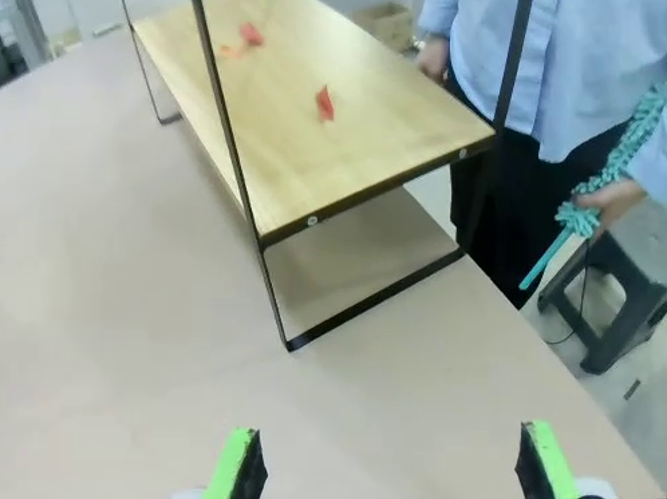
- the point at x=460, y=4 depth estimate (inches): 25.0
- the point at x=662, y=303 vs the point at x=6, y=492 nearer: point at x=6, y=492
- distance camera to the point at x=591, y=327 (inches): 48.3
